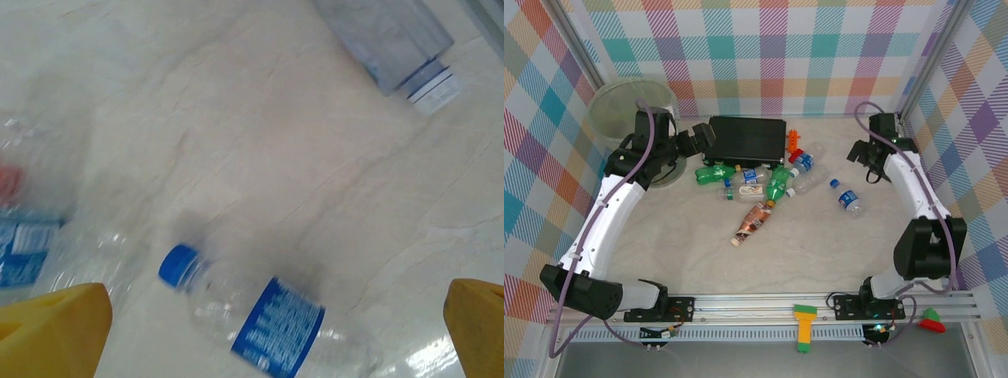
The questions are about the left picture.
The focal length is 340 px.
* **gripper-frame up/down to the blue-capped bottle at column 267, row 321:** 10.0 cm down
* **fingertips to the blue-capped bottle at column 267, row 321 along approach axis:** 7.6 cm
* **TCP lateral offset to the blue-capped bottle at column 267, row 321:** 0.4 cm left
